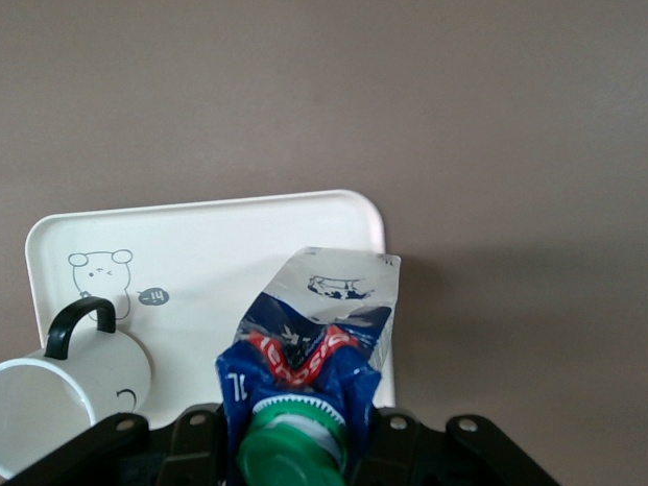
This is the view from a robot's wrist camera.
Estimate the distance from the camera to the milk seen at <316, 335>. (in m) Roughly is fine. Number only. Answer: 0.12
The point at <211, 408> — depth? (in m) Roughly is fine. Number only. Answer: 0.12
Depth of the point at <50, 311> minus depth of the point at <327, 452>? (in m) Roughly is fine. Number only. Answer: 0.27
Can you tell how far the point at <150, 295> is from the camera? (in m) Roughly is fine. Number only. Answer: 0.36
